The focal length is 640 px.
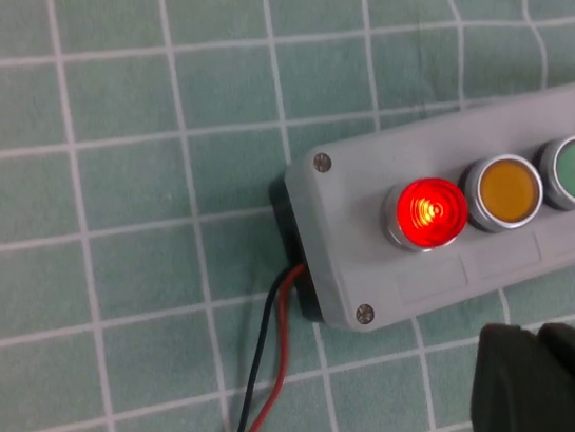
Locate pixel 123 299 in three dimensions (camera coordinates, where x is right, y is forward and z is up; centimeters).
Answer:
(-7.0, 27.3, -3.6)

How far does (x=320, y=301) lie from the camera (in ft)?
0.832

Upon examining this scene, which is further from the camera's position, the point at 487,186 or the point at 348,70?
the point at 348,70

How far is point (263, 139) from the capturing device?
29.9cm

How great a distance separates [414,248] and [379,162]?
0.035 metres

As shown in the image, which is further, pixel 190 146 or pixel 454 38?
pixel 454 38

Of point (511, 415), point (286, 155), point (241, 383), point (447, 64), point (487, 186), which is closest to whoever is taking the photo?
point (511, 415)

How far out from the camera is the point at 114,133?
284 millimetres

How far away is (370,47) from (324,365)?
0.155 metres

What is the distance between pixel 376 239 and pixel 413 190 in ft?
0.076

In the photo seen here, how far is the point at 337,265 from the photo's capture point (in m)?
0.230

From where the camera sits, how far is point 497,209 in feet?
0.772

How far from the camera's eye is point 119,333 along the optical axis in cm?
27.1

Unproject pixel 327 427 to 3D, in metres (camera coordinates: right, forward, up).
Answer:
(0.018, 0.285, -0.095)

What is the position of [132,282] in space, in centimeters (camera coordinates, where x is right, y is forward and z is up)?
(-6.7, 27.5, -2.9)

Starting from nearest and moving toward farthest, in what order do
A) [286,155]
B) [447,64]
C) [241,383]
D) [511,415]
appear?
[511,415]
[241,383]
[286,155]
[447,64]

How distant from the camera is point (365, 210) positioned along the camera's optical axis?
0.235 m

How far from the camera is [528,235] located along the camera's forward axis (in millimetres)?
250

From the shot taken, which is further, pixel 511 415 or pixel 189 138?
pixel 189 138

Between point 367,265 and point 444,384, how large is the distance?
102 mm

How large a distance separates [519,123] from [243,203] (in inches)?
4.78

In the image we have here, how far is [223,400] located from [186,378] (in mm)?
19

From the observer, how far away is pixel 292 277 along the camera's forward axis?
279 mm
